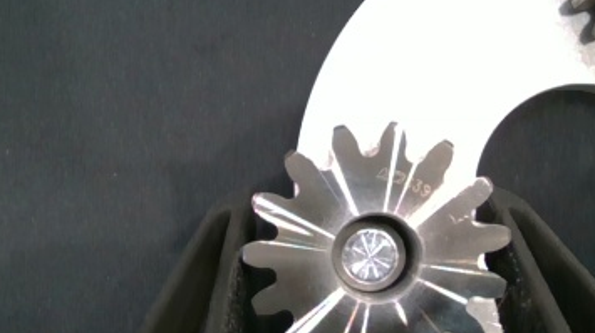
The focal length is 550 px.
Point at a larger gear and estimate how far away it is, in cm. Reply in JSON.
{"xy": [386, 281], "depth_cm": 10.1}
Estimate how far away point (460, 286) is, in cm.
9.8
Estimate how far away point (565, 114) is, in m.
0.133
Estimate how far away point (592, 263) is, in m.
0.137
